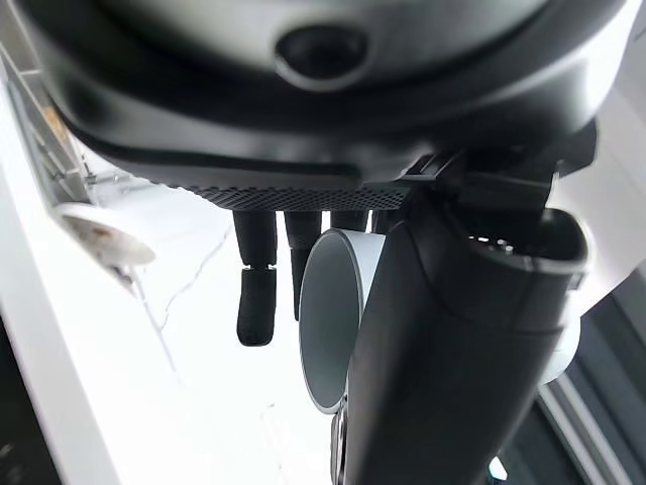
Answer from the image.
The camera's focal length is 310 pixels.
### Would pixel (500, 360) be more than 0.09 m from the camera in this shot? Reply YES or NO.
NO

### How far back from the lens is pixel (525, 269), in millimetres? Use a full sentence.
In this image, the depth of pixel (525, 269) is roughly 53 mm.

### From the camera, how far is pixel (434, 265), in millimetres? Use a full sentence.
The distance between the lens and pixel (434, 265) is 63 mm.

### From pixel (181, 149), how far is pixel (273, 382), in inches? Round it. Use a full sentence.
The distance of pixel (181, 149) from pixel (273, 382) is about 34 in.

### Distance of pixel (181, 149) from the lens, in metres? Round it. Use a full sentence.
The camera is separated from pixel (181, 149) by 0.06 m.

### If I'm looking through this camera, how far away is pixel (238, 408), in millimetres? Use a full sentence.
Pixel (238, 408) is at a depth of 790 mm.

